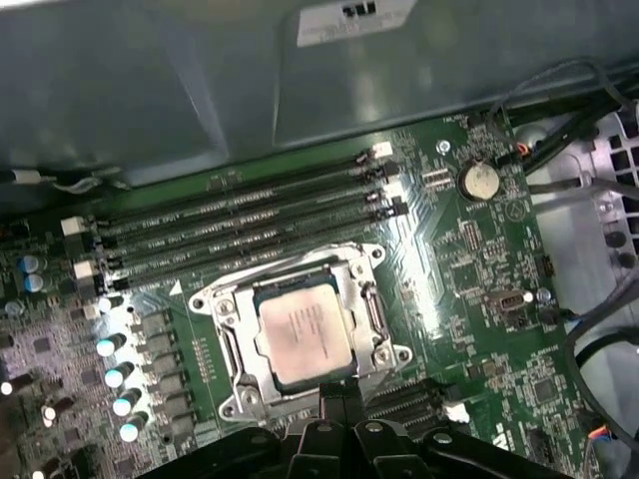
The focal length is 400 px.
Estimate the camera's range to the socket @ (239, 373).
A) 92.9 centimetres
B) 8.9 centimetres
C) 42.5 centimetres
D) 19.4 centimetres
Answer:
D)
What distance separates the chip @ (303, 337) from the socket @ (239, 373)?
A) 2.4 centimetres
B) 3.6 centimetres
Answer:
B)
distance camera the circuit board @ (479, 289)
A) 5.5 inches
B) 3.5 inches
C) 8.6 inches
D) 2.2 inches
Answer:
C)
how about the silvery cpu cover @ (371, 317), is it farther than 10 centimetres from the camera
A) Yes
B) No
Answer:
A)
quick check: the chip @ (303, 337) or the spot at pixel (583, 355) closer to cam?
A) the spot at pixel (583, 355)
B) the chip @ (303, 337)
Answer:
B)
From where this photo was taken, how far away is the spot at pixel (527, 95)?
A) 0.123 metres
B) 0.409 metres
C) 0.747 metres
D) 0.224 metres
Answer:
D)
